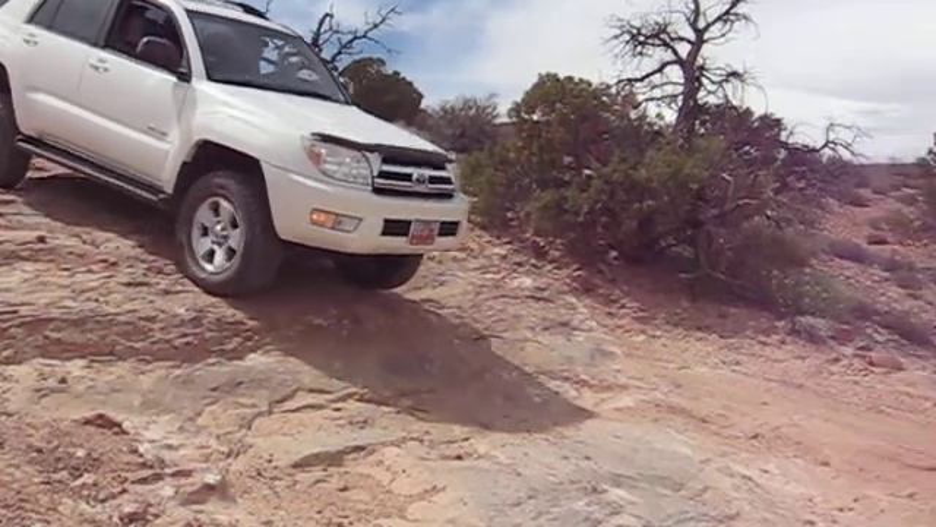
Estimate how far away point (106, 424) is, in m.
5.273
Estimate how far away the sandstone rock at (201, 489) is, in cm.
474.6
